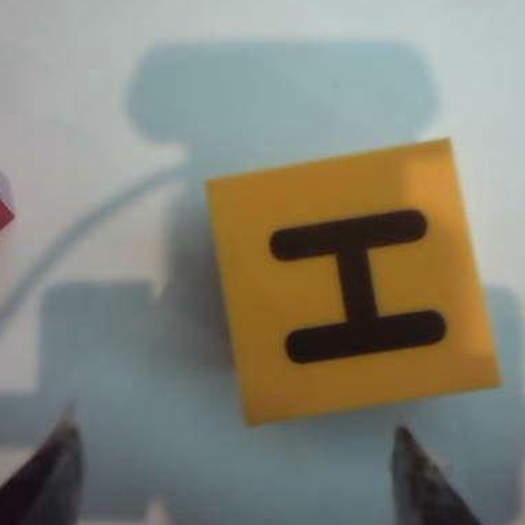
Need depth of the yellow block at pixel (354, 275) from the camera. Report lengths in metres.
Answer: Estimated at 0.121 metres.
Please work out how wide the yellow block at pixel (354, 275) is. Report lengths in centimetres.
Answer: That'd be about 4.9 centimetres.
